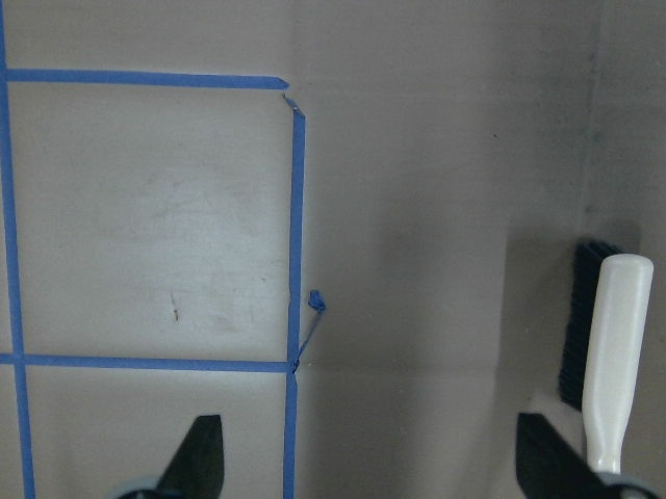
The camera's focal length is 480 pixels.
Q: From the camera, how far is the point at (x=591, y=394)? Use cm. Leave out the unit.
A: 37.7
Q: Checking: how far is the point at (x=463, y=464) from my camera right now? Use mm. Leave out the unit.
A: 437
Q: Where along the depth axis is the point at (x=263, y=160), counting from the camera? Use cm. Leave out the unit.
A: 39.9
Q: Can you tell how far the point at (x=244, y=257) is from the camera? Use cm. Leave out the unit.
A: 41.0
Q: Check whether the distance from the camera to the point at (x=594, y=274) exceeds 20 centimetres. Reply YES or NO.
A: YES
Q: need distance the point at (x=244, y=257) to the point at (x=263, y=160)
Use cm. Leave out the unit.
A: 8.3
